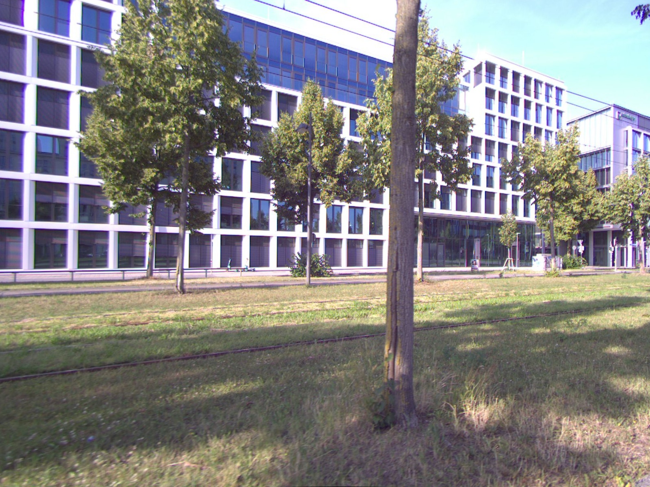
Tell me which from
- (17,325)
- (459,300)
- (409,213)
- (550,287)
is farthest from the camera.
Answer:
(550,287)

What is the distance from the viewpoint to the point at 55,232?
31.1 metres

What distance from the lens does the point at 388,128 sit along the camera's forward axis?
311 centimetres

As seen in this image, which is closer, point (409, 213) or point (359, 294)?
point (409, 213)

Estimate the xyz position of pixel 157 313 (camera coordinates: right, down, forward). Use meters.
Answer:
(-3.63, 1.46, 8.84)

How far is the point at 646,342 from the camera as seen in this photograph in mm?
5680

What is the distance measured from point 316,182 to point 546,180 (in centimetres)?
1350

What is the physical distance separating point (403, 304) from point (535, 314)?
7.01 m

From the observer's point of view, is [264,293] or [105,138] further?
[105,138]

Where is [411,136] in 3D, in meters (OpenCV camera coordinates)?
(0.66, -0.78, 3.01)

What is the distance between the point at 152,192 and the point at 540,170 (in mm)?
21774

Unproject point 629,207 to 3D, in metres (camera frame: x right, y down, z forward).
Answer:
(20.10, -2.28, 25.58)

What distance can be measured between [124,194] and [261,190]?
1624 cm

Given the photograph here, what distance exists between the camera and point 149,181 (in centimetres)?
2043

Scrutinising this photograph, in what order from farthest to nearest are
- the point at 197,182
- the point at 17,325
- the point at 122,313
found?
the point at 197,182, the point at 122,313, the point at 17,325

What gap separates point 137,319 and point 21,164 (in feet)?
96.6

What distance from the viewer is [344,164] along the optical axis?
24.1 meters

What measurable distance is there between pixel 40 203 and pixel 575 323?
35.5 meters

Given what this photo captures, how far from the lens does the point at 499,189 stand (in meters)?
54.7

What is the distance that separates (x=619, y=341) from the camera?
228 inches

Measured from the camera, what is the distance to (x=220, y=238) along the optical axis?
121 ft

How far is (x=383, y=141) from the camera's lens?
10.1 ft

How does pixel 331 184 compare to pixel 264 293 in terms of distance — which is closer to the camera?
pixel 264 293
